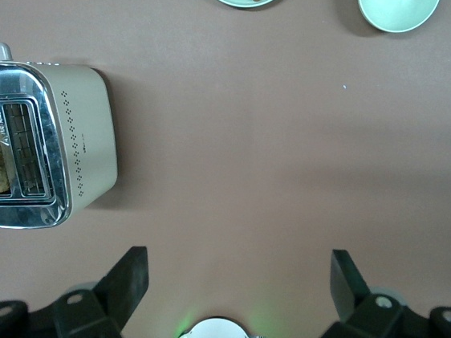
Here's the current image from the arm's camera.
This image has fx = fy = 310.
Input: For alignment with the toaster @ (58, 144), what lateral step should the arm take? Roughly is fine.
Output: left: 11 in
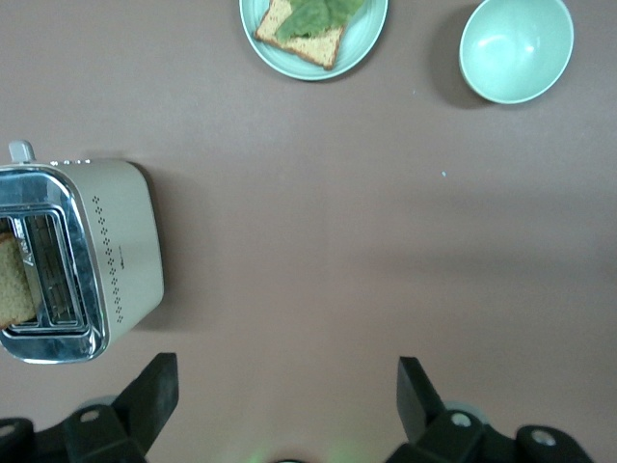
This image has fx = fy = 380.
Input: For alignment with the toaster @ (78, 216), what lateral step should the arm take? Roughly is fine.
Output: left: 10 in
